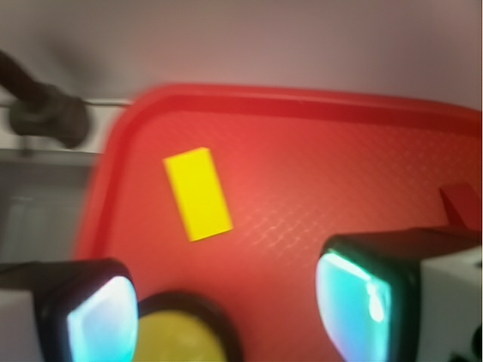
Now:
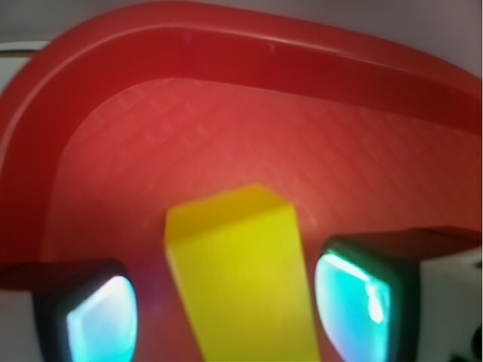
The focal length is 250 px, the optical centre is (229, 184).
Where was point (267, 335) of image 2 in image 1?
[203, 196]
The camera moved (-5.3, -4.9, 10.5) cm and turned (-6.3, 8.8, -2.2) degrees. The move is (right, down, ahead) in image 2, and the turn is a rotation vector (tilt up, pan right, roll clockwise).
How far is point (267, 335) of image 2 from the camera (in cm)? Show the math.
Same point in image 1: (203, 196)
Lens distortion: small
With the camera's turn undone = (203, 196) rotated by (6.3, -8.8, 2.2) degrees = (163, 167)
Parallax in y = 167 − 335 = -168 px
Pixels from centre = 167 − 184 = -17 px
Depth = (focal length × move down − pixels from centre × move ahead) / parallax = (250 × (-4.9) − (-17) × 10.5) / (-168) = (-1225 − (-178.5)) / (-168) = -1046.5 / (-168) = 6.2 cm
